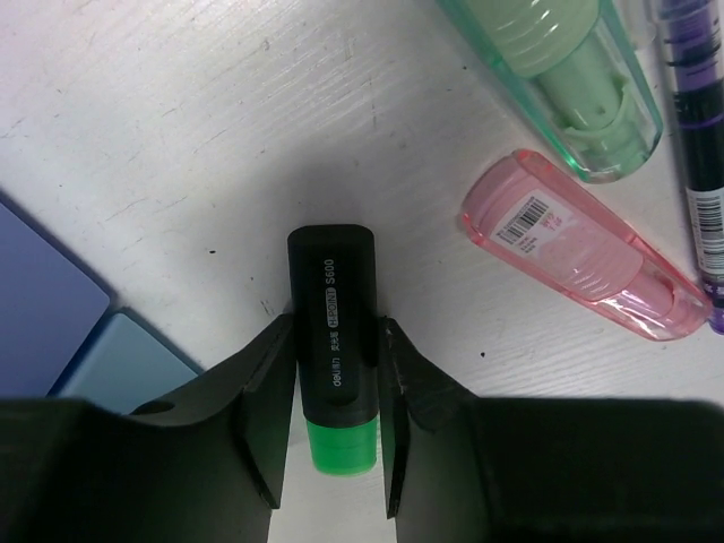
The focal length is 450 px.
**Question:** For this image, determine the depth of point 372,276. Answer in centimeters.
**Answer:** 12.9 cm

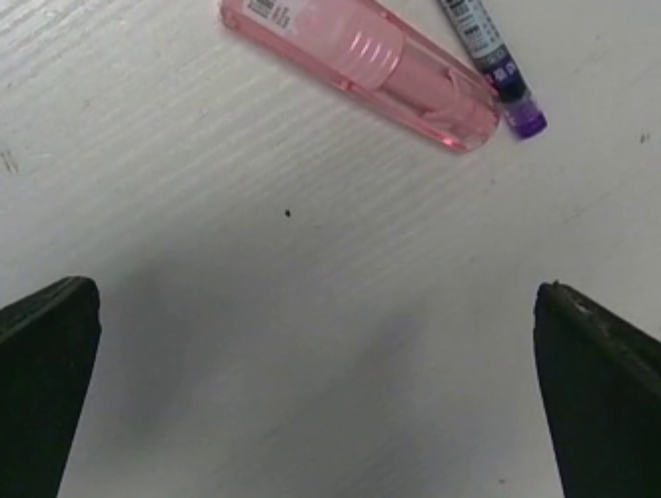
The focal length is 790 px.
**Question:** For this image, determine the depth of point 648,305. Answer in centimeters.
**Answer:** 25.8 cm

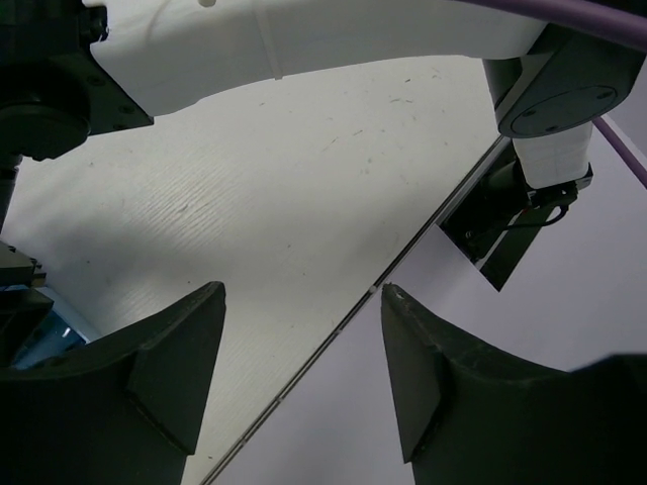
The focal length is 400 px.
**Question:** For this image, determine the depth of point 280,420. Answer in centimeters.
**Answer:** 40.5 cm

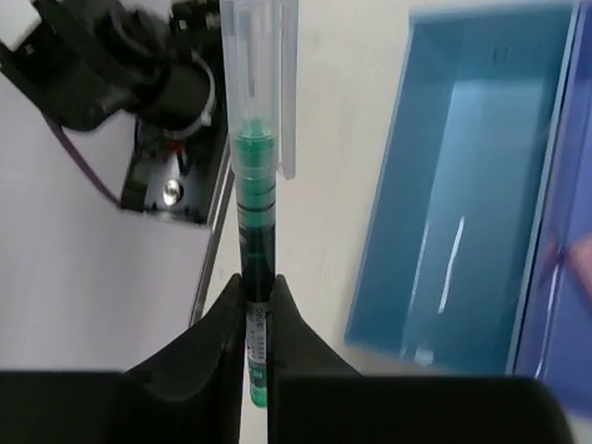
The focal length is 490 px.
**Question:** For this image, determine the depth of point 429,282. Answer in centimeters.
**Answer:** 28.5 cm

